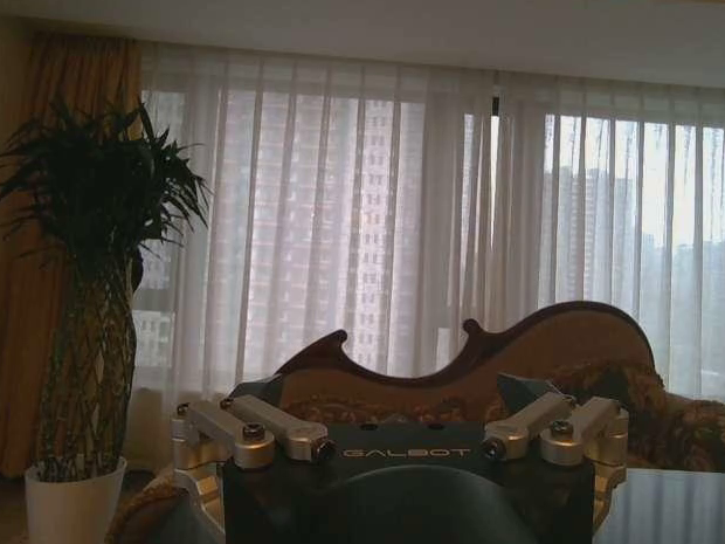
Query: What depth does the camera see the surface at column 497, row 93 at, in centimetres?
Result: 268 centimetres
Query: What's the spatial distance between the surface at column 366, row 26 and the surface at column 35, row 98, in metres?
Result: 1.74 metres
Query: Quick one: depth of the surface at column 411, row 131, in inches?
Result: 103 inches
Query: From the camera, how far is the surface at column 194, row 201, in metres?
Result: 2.07 metres
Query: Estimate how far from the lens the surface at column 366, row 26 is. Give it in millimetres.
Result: 2120 millimetres
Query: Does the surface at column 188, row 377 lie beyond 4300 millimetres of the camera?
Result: no
